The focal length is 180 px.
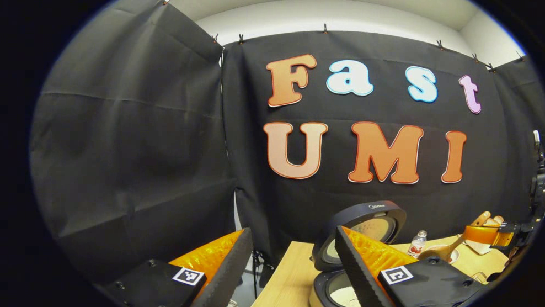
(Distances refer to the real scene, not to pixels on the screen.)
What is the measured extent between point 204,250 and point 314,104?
0.830 metres

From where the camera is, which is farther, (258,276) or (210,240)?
(258,276)

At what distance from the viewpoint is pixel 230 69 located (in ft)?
3.194

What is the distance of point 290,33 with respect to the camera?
0.844 meters

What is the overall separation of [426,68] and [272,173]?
3.674 feet

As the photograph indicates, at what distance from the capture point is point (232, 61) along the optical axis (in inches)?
38.32

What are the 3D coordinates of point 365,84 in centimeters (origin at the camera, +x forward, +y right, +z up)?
(71.7, 44.7, 39.1)

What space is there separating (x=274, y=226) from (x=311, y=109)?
814 mm

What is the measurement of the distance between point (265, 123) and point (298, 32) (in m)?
0.689

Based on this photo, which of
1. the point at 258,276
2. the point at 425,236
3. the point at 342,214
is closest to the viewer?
the point at 342,214

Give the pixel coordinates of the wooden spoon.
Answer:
(436, 251)

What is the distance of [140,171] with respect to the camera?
470 millimetres

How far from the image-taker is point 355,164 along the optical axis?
750mm

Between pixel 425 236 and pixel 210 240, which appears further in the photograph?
pixel 210 240

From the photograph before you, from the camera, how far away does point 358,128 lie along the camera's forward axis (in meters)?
0.732

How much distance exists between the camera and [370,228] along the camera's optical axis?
0.328 meters

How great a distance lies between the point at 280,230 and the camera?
100.5 centimetres

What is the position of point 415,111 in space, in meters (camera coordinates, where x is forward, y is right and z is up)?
(0.629, 0.687, 0.241)
